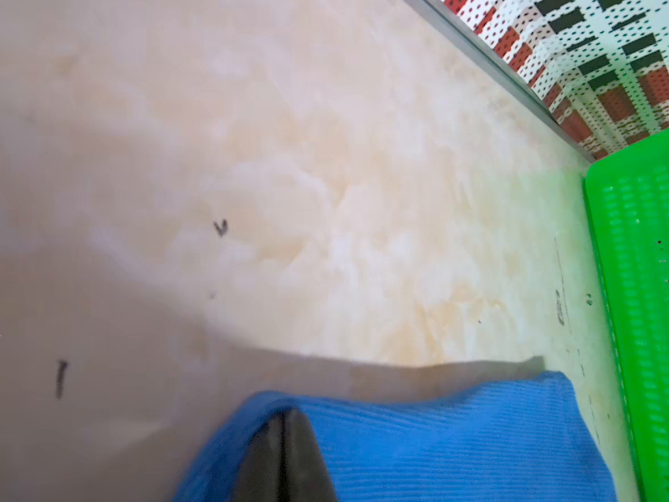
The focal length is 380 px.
Of the surface at (61,211) and the surface at (583,223), the one farther from the camera is the surface at (583,223).
The straight-line distance between the surface at (61,211) and the surface at (452,125) is 20.4 centimetres.
The z-distance from the camera to the surface at (427,59) is 21.8 centimetres.
The z-distance from the camera to the surface at (17,302) is 6.8 centimetres.
A straight line from the surface at (427,59) to the surface at (296,0) would be 9.9 centimetres long.
Seen from the camera, the surface at (67,129) lies at a depth of 7.9 centimetres.
Of the surface at (296,0) and the surface at (452,125), the camera is closer to the surface at (296,0).
The distance of the surface at (17,302) from the surface at (583,223) is about 42.1 centimetres.
